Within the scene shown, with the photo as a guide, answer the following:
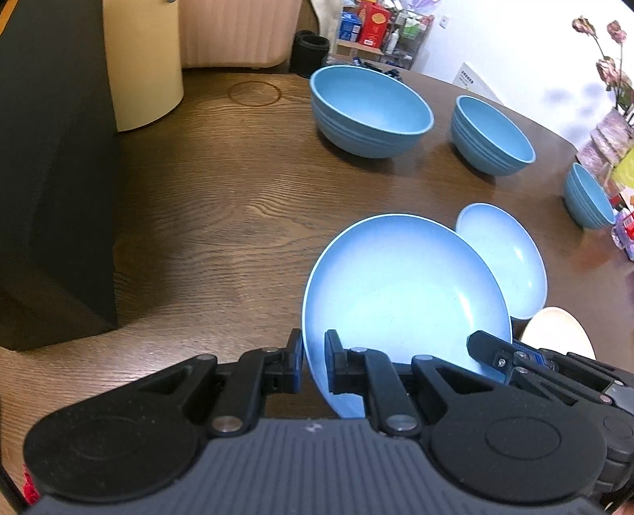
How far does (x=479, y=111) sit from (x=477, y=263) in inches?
14.61

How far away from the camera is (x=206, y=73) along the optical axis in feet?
1.30

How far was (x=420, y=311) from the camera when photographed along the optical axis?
0.19 metres

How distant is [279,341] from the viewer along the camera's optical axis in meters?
0.23

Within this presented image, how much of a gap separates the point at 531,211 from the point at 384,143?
12.03 inches

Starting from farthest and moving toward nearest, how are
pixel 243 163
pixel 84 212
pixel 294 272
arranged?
pixel 243 163
pixel 294 272
pixel 84 212

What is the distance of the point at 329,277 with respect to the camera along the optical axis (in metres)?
0.17

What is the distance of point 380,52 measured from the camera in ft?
5.01

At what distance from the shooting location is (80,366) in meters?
0.18

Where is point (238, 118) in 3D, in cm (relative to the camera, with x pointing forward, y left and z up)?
(35.0, 10.2, 18.2)

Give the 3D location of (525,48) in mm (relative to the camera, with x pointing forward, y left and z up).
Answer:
(836, -929, 942)

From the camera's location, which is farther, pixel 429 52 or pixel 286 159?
pixel 429 52

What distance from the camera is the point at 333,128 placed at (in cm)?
29.8

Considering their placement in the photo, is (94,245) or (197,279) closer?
(94,245)

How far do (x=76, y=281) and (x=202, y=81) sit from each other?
37.8 centimetres

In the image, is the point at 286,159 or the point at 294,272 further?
the point at 286,159

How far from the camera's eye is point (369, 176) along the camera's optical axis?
1.116 ft

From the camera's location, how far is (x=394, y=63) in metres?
1.78

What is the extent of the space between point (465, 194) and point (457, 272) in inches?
8.89

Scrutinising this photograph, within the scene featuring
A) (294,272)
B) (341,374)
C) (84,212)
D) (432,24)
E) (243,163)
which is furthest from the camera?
(432,24)

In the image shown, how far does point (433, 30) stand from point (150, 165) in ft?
6.81

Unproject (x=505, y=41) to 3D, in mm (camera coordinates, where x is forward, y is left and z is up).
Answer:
(936, -905, 1047)

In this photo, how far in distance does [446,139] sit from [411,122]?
123 mm
